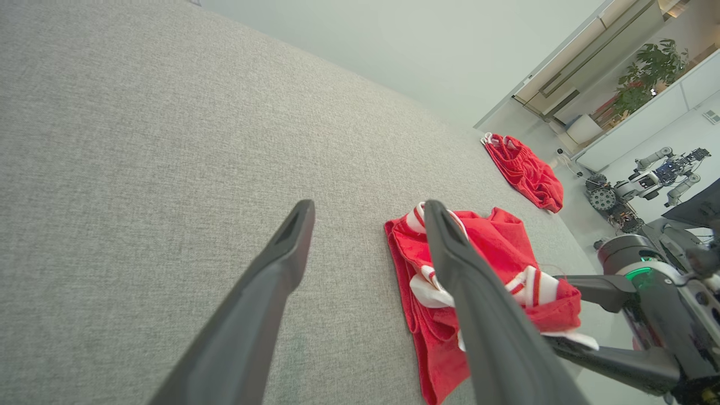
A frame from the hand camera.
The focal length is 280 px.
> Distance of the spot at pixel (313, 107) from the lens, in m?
~0.29 meters
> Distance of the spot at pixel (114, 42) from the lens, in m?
~0.21 meters
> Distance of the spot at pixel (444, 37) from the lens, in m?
~0.73 meters
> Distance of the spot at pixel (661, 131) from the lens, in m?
~2.53 meters
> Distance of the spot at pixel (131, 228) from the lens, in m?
~0.15 meters
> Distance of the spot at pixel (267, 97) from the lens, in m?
~0.26 meters
